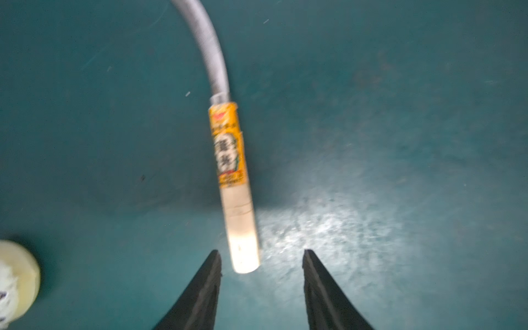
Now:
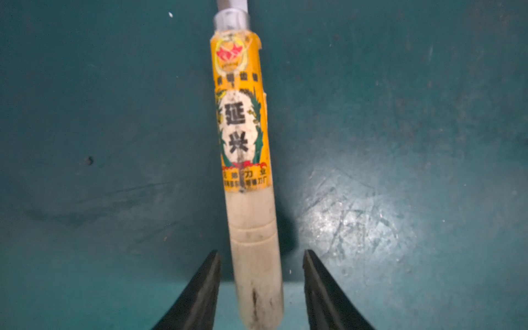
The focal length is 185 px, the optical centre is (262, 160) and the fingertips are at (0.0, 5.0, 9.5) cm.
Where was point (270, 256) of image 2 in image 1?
[248, 223]
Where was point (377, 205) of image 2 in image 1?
[316, 194]
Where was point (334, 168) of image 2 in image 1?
[287, 172]
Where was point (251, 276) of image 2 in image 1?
[237, 236]
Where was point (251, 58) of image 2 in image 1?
[231, 116]
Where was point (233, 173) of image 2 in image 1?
[224, 177]
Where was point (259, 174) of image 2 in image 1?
[238, 176]
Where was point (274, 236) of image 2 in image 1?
[250, 212]
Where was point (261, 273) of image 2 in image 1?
[243, 233]
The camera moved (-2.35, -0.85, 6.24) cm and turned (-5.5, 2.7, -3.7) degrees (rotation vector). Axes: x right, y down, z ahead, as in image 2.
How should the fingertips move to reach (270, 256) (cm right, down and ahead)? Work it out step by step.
Same point in image 1: (248, 223)
Lens distortion: small
Corrected for the turn = (248, 223) rotated by (5.5, -2.7, 3.7) degrees = (236, 203)
Parallax in y = 203 − 256 = -53 px
Pixels from centre = 203 − 160 = 43 px
Depth = (focal length × move down − pixels from centre × move ahead) ÷ parallax = (185 × (-0.85) − 43 × 6.24) ÷ (-53) = (-157.25 − 268.32) ÷ (-53) = -425.57 ÷ (-53) = 8.0 cm
Right of the camera ≈ 0.4 cm
Down from the camera ≈ 3.9 cm
From the fingertips = (right, down, depth) − fingertips = (0.4, 3.9, 8.0) − (0.0, 5.0, 9.5) = (0.4, -1.1, -1.5) cm
Between the fingers? maybe
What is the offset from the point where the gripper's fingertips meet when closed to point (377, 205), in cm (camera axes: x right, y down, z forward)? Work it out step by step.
Same point in image 1: (316, 194)
Lens distortion: small
Corrected for the turn = (316, 194) rotated by (5.5, -2.7, 3.7) degrees = (304, 179)
Parallax in x = 304 − 377 = -73 px
Pixels from centre = 304 − 262 = 42 px
Depth = (focal length × move right − pixels from centre × move ahead) ÷ parallax = (185 × (-2.35) − 42 × 6.24) ÷ (-73) = (-434.75 − 262.08) ÷ (-73) = -696.83 ÷ (-73) = 9.5 cm
Right of the camera = (x − centre x) × depth ÷ focal length = (377 − 262) × 9.5 ÷ 185 = 5.9 cm
Down from the camera = (y − centre y) × depth ÷ focal length = (205 − 160) × 9.5 ÷ 185 = 2.3 cm
From the fingertips = (right, down, depth) − fingertips = (5.9, 2.3, 9.5) − (0.0, 5.0, 9.5) = (5.9, -2.7, 0.0) cm
Between the fingers? no
